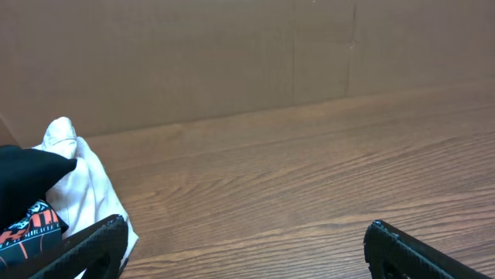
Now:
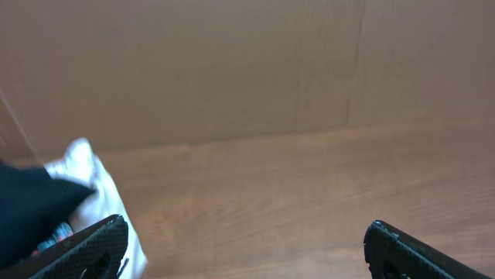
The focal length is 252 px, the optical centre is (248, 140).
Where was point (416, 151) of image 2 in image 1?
[422, 113]
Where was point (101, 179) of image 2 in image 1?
[85, 156]
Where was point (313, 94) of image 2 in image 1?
[310, 62]
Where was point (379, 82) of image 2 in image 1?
[379, 45]
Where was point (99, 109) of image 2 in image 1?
[83, 90]
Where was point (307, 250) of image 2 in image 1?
[311, 215]
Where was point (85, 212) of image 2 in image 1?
[65, 187]
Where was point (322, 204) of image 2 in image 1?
[326, 169]
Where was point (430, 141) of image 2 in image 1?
[436, 103]
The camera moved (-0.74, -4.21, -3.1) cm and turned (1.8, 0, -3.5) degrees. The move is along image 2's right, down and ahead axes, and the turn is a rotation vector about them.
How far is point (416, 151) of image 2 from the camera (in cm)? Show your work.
Same point in image 1: (422, 113)
Lens distortion: small
With the camera's turn undone = (422, 113) rotated by (-1.8, 0, 3.5) degrees = (423, 132)
Disparity in y = 132 - 151 = -19 px
Pixels from centre = 132 - 140 = -8 px
Depth = (focal length × move down - pixels from centre × move ahead) / disparity = (252 × (-4.21) - (-8) × (-3.1)) / (-19) = (-1060.92 - 24.8) / (-19) = -1085.72 / (-19) = 57.1 cm
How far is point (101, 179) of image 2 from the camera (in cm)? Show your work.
Same point in image 1: (85, 156)
Lens distortion: small
With the camera's turn undone = (85, 156) rotated by (-1.8, 0, 3.5) degrees = (84, 154)
Disparity in y = 154 - 179 = -25 px
Pixels from centre = 154 - 140 = 14 px
Depth = (focal length × move down - pixels from centre × move ahead) / disparity = (252 × (-4.21) - 14 × (-3.1)) / (-25) = (-1060.92 - (-43.4)) / (-25) = -1017.52 / (-25) = 40.7 cm
